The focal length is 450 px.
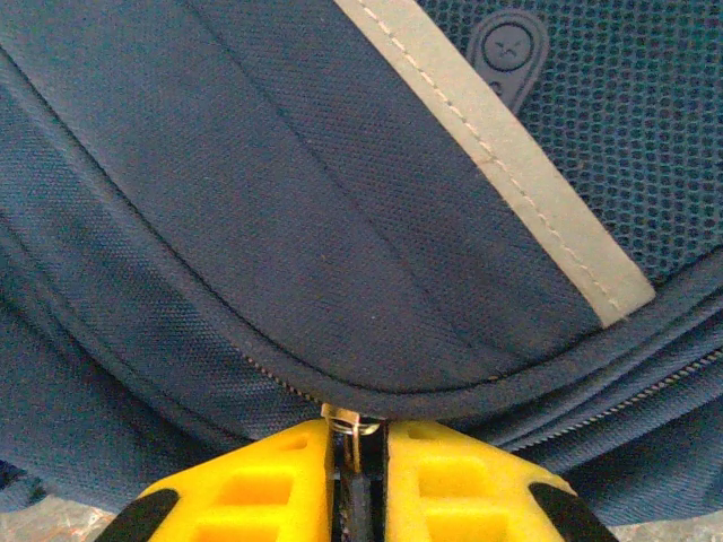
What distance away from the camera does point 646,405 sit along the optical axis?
0.079m

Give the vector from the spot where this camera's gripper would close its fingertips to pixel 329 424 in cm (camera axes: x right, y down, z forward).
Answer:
(-0.6, -0.6, -0.9)

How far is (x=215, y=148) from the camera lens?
0.079m

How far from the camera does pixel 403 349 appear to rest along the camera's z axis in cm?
7.8

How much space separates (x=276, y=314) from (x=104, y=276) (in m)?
0.039

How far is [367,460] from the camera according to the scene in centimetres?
8.2

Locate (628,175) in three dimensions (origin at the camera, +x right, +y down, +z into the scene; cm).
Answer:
(4.3, -1.5, 7.0)

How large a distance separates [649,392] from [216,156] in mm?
87

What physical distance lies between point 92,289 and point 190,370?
2.7 centimetres

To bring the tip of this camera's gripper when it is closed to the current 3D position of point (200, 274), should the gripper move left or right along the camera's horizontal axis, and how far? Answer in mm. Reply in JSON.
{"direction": "left", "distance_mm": 30}

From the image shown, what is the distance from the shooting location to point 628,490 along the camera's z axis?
0.294ft

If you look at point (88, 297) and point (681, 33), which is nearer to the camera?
point (681, 33)

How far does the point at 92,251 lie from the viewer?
9.1 cm

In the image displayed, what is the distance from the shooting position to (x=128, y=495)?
0.303 ft

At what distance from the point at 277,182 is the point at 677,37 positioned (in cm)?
6.7

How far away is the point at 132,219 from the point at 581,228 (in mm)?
79

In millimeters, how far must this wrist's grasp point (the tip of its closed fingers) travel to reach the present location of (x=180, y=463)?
40

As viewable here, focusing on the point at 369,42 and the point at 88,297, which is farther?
the point at 88,297

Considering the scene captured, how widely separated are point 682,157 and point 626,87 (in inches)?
0.55

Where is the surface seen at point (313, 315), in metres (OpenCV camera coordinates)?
(-0.008, 0.008, 0.080)

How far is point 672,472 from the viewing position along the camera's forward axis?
0.088 metres

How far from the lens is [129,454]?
9.3cm

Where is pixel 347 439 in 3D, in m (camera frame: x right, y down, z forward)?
(-0.002, 0.031, 0.081)

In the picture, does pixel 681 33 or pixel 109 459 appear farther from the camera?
pixel 109 459
